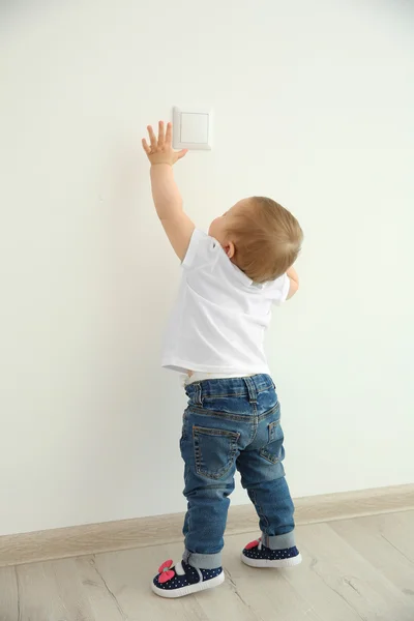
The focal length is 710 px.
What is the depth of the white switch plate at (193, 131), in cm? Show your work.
Edge pixels: (191, 111), (191, 150)
Real span ≈ 8.6 cm
Span in pixels = 150 - 111 = 39 px
Depth = focal length · real span / span in pixels = 710 · 8.6 / 39 = 156.6 cm
